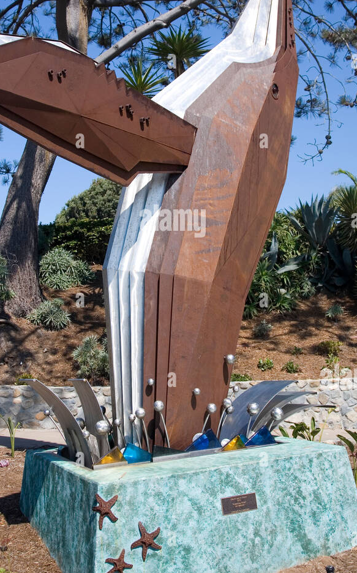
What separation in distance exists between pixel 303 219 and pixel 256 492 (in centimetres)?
1108

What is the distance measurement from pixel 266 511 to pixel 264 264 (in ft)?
30.9

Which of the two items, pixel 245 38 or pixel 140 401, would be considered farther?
pixel 245 38

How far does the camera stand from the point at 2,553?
3913 mm

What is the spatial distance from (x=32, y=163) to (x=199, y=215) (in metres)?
8.51

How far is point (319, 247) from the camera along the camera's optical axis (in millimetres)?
13588

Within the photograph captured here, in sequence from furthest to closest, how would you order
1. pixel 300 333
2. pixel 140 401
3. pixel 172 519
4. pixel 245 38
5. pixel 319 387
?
pixel 300 333 > pixel 319 387 > pixel 245 38 > pixel 140 401 > pixel 172 519

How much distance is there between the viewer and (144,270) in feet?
13.5

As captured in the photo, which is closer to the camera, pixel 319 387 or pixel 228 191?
pixel 228 191

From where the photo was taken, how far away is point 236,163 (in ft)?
14.6

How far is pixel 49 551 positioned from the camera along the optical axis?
3913 mm

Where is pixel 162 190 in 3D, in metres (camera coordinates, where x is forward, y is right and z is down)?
(4.36, -0.11, -0.66)

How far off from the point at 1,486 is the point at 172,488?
2554 mm

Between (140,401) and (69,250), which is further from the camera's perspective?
(69,250)

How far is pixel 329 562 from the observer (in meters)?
3.82

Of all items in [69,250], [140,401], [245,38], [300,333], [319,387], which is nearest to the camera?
[140,401]

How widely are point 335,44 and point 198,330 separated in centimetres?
1050

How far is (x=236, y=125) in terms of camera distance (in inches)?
178

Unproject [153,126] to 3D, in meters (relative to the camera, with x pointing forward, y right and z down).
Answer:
(3.97, -0.16, -1.01)

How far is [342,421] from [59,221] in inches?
410

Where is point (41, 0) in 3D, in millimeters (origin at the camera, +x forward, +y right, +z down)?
(12495, -2760, -5783)

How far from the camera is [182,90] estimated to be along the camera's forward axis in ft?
15.2

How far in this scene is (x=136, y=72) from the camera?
11494 mm
